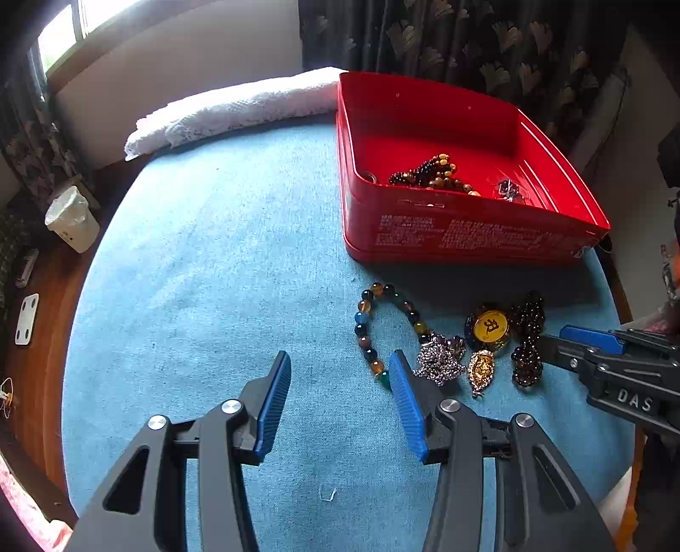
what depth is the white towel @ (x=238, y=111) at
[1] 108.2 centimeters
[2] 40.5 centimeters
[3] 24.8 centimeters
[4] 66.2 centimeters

3

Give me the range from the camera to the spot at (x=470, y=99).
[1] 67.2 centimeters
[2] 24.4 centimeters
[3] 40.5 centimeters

2

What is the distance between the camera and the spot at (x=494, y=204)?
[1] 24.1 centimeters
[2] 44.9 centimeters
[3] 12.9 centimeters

3

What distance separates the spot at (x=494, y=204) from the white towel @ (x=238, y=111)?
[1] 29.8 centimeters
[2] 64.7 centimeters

1

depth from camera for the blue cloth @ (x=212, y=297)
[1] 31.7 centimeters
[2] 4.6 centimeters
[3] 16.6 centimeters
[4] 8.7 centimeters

3

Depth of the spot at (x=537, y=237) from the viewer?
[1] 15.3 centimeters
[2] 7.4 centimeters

1

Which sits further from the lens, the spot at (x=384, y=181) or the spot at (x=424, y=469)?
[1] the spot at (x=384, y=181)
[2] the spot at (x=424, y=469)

1

